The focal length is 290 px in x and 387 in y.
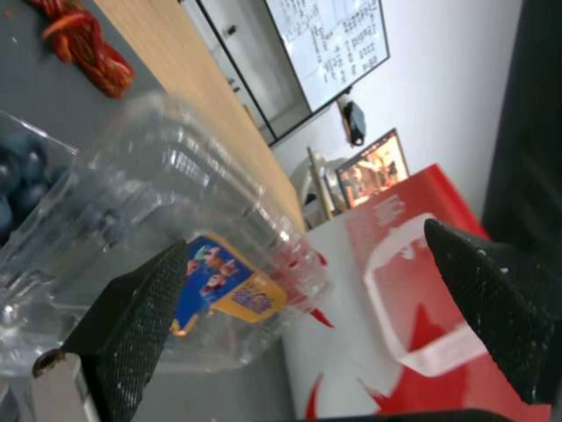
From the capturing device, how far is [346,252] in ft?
1.370

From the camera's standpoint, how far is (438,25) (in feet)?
8.761

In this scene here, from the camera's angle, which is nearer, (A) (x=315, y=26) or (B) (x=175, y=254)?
(B) (x=175, y=254)

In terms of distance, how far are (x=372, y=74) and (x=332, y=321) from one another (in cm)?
289.7

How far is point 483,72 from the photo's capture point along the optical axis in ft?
9.967

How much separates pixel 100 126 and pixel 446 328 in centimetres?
37.7

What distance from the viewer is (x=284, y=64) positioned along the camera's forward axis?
2.947 m

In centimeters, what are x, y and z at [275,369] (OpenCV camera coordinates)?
(-0.7, 15.4, 37.5)

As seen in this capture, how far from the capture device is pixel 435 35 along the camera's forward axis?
2.722 meters

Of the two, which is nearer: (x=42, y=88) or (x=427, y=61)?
(x=42, y=88)

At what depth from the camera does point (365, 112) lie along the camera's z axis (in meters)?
3.168

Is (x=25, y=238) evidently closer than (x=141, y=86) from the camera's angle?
Yes

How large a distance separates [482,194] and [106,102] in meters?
5.126

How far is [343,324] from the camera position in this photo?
37.7cm

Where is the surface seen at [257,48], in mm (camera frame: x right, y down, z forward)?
(-227, -1216, 2785)

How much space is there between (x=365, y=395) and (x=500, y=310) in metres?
0.300

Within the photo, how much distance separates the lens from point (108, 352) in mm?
68

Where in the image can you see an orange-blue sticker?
(234, 286)
